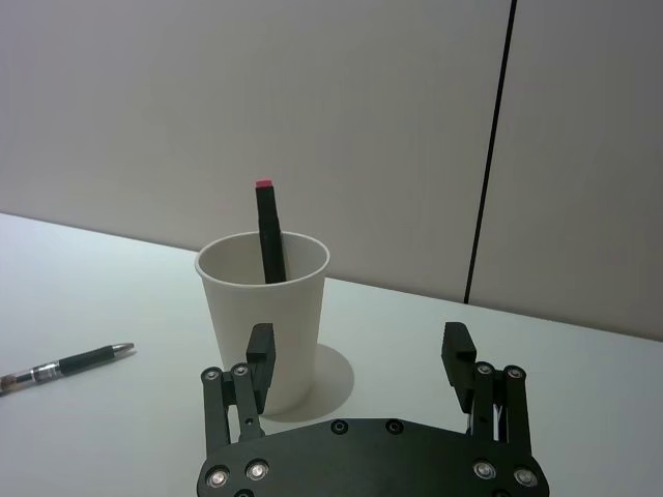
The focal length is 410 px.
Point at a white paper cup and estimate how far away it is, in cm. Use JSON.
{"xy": [242, 302], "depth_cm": 24.1}
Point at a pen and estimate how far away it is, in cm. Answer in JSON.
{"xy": [54, 370], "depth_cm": 31.9}
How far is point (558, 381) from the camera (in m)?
0.333
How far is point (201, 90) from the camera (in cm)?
45.7
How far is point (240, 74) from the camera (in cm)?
43.3
